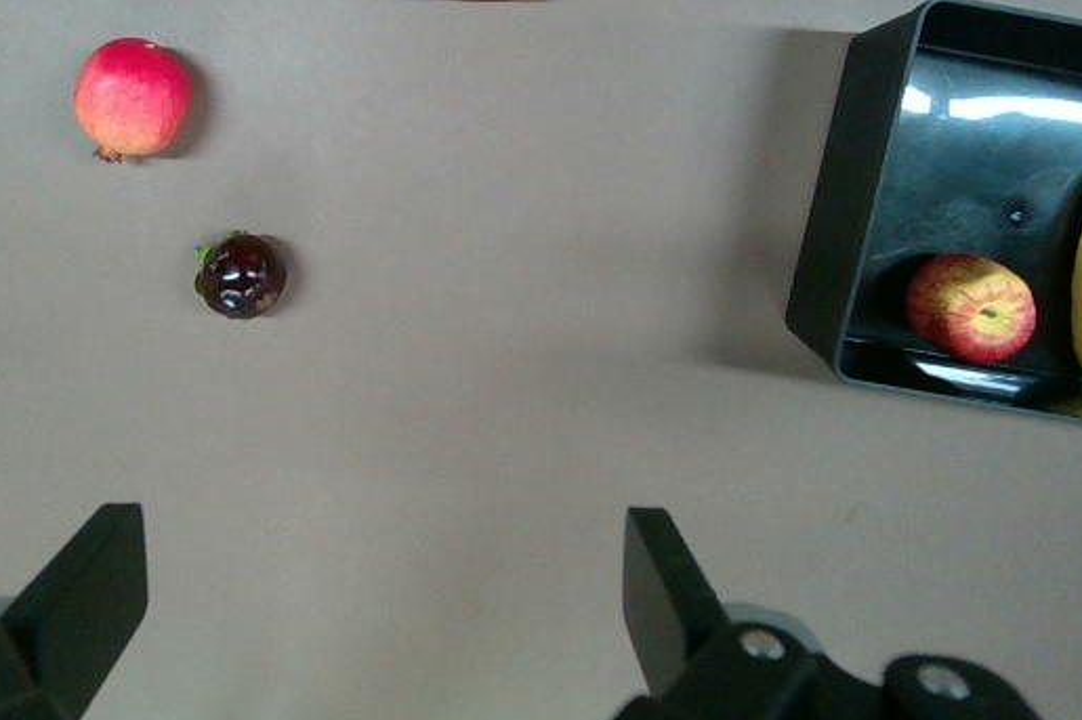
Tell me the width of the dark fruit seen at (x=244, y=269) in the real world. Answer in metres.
0.061
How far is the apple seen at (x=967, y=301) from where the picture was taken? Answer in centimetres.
53.5
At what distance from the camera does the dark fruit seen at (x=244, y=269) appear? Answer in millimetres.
562
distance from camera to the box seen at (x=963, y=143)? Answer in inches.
23.1
